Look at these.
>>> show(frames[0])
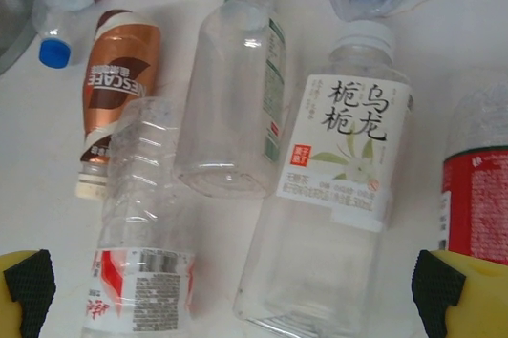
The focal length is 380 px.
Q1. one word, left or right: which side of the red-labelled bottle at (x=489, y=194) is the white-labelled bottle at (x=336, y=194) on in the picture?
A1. left

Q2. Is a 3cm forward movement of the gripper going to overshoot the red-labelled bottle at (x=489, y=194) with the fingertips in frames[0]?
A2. no

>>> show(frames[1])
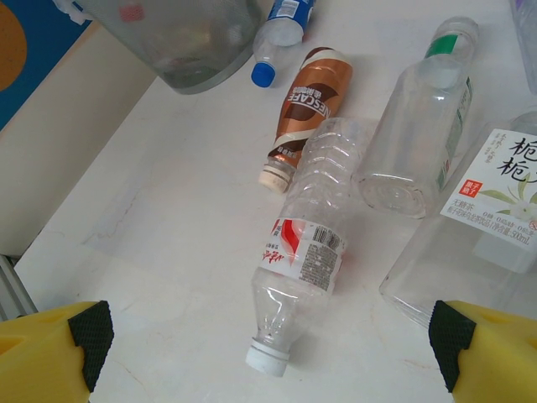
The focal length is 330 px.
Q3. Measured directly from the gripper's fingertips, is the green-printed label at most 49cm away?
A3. yes

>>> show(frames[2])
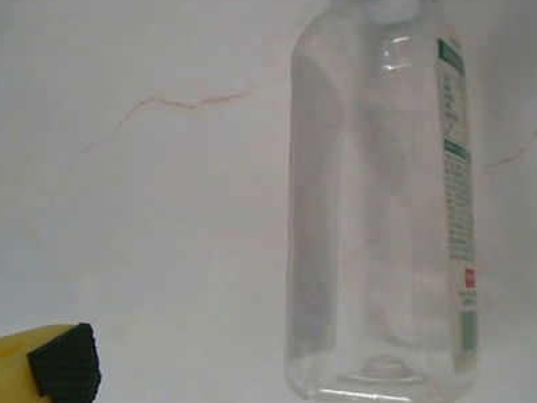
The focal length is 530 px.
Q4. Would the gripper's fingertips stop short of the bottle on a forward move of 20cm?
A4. no

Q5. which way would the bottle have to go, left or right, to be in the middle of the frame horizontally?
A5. left

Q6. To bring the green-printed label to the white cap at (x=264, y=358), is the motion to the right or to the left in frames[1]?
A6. left

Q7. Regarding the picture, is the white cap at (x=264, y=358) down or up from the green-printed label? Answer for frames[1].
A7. down

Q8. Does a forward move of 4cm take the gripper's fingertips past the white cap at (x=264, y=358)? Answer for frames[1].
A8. no

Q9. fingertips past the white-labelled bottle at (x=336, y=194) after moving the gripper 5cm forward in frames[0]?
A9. no

